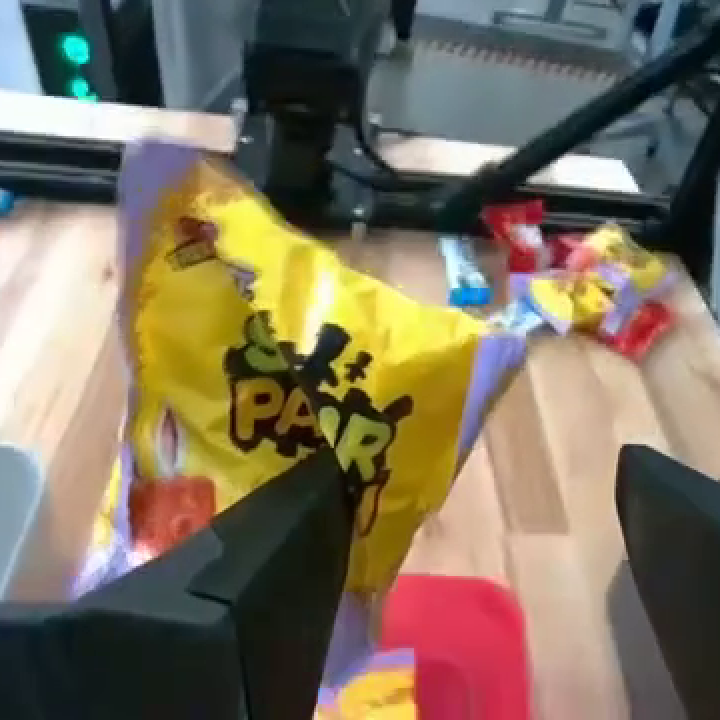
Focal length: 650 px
> In your own frame, how far and which ways do you need to move to touch the packet seen at (295, 363)? Tell me briefly.
3.1 centimetres to the left, 2.3 centimetres up and 0.6 centimetres back to get there.
